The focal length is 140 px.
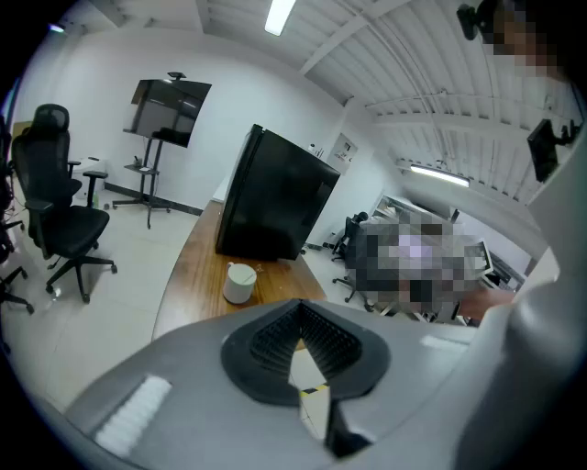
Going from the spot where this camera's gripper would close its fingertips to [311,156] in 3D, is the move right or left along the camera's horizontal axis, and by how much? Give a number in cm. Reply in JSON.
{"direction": "right", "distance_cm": 4.8}

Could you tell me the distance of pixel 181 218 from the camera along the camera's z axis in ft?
5.443

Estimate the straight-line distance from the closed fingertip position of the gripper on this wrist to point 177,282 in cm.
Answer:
41.4

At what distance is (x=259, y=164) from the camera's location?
408mm

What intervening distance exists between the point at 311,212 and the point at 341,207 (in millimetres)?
2340

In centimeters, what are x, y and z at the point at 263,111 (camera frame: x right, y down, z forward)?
(-43.5, -167.4, 151.6)

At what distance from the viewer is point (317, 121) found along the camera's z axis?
1.789 meters

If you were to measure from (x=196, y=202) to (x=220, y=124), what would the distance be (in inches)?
45.50

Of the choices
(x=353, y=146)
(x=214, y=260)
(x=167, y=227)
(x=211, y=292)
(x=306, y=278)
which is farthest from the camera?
(x=353, y=146)

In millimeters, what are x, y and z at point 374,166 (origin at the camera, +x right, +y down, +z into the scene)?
(1702, -1432, 2572)

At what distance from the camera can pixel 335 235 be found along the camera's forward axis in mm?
2992

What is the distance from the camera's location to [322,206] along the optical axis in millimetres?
575

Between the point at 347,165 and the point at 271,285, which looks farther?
the point at 347,165

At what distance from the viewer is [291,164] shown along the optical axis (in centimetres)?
44.3

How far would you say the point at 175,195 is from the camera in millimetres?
1621

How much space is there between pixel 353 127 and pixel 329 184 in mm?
2344

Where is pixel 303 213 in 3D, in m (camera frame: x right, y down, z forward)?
(0.032, -0.081, 0.561)

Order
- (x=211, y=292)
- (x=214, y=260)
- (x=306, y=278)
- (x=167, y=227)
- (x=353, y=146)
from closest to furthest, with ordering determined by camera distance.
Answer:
(x=211, y=292) < (x=214, y=260) < (x=306, y=278) < (x=167, y=227) < (x=353, y=146)

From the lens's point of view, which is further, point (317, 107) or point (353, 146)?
point (353, 146)

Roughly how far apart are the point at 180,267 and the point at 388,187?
406.7 centimetres

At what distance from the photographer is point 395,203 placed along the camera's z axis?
10.088 feet

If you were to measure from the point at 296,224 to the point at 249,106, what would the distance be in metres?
1.974

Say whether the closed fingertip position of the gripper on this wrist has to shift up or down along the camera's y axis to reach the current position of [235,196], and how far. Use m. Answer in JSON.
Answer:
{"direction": "up", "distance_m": 0.175}

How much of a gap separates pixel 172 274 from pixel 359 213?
3274 millimetres

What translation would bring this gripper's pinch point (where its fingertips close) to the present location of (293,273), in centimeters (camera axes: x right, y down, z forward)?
(-1.5, 13.3, 51.8)

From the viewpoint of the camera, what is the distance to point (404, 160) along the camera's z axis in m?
2.729
